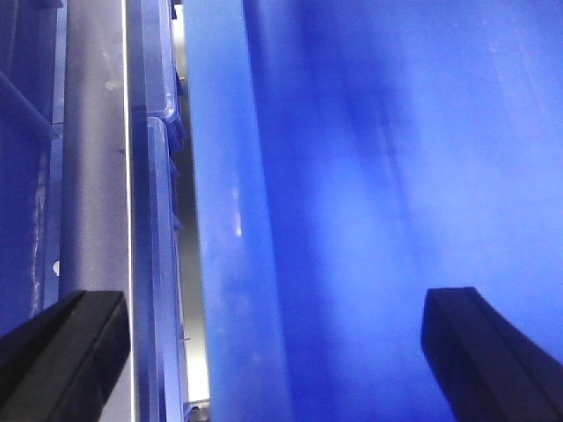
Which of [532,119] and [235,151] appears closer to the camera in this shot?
[235,151]

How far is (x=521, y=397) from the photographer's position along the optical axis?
7.3cm

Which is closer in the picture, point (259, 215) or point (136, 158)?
point (259, 215)

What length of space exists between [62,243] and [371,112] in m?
0.197

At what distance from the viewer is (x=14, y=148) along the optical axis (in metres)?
0.229

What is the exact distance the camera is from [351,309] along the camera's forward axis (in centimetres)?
24.2

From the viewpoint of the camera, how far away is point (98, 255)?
8.95 inches

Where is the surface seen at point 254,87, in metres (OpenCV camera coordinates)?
(-0.011, -0.068, 0.283)

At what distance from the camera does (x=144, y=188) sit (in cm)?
25.3

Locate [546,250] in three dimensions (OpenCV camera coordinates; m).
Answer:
(0.160, 0.034, 0.256)

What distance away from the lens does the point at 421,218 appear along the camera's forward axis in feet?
0.849

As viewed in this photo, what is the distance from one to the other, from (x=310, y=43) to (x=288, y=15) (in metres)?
0.025

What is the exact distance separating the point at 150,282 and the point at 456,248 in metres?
0.176

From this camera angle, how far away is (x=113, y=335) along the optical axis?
0.325 feet

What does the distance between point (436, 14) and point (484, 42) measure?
0.037 metres

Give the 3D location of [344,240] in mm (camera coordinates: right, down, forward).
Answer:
(42, 29, 253)

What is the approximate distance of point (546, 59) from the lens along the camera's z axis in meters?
0.291

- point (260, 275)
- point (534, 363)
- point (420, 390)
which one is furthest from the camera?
point (420, 390)

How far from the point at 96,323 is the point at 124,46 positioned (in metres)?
0.218

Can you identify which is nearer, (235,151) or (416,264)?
(235,151)

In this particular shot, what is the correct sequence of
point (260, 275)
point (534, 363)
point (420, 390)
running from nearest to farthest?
point (534, 363), point (260, 275), point (420, 390)

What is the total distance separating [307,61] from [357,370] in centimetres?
19.4

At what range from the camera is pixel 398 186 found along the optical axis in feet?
0.867
